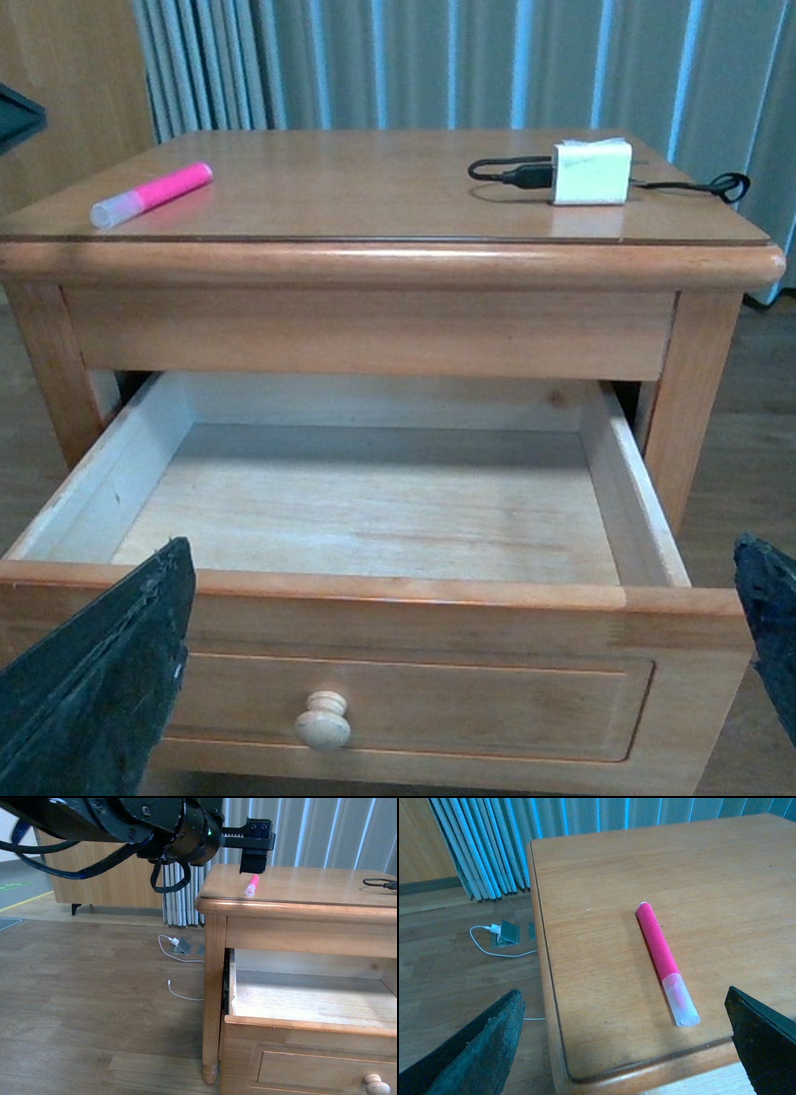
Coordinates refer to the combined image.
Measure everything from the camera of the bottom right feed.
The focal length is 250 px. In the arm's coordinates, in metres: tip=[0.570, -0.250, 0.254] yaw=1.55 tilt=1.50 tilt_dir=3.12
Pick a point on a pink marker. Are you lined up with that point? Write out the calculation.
Pink marker: at (666, 962)
Where the gripper would land, going straight down: (614, 1094)
Offset right in the picture ~ 0.045 m
Offset up in the picture ~ 0.086 m
Picture right, in the arm's axes = (cos(yaw), sin(yaw)) = (cos(1.55), sin(1.55)) = (0.021, 1.000)
Picture up, in the arm's axes = (-sin(yaw), cos(yaw)) = (-1.000, 0.021)
Move = offset right * picture right + offset up * picture up = 0.045 * (0.021, 1.000) + 0.086 * (-1.000, 0.021) = (-0.085, 0.047) m
New position = tip + move = (0.570, -0.250) + (-0.085, 0.047) = (0.485, -0.203) m
Length of the move = sqrt((-0.085)**2 + 0.047**2) = 0.097 m
Lined up (within 0.02 m)? 0.097 >= 0.02, so no
